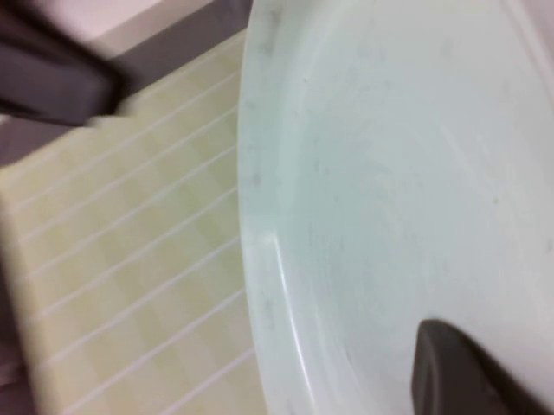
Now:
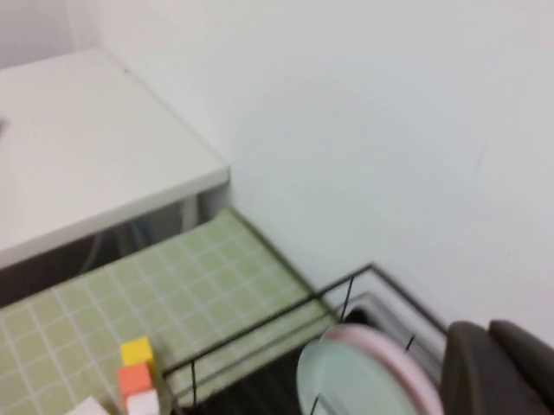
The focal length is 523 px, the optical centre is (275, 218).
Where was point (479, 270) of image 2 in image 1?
out of view
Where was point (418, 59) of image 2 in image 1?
out of view
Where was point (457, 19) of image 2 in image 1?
out of view
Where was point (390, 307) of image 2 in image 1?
out of view
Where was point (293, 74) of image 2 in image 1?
out of view
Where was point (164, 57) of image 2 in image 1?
out of view
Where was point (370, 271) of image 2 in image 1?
out of view
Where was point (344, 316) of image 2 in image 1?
out of view
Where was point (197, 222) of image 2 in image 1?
out of view
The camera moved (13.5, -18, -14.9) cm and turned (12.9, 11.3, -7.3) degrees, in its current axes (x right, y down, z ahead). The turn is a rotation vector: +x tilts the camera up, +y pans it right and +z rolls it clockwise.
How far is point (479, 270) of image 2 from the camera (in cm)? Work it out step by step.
Match in image 1: out of view, so can't triangulate
Depth by eye ≈ 54.0 cm
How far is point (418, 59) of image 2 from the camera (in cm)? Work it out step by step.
Match in image 1: out of view, so can't triangulate
Depth by eye ≈ 50.3 cm
